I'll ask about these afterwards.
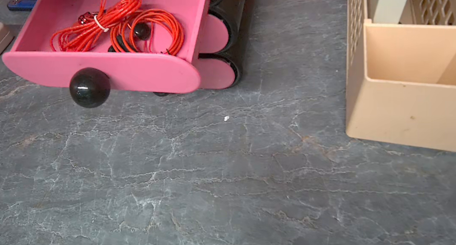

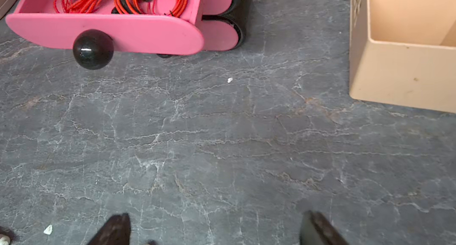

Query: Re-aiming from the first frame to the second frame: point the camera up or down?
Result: down
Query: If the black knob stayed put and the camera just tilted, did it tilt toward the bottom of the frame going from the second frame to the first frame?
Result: no
